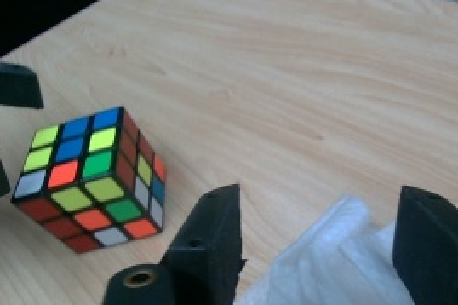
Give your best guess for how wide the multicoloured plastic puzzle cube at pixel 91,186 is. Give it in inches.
Approx. 3.3 inches.

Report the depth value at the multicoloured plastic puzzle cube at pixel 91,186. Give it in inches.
Approx. 7.2 inches.

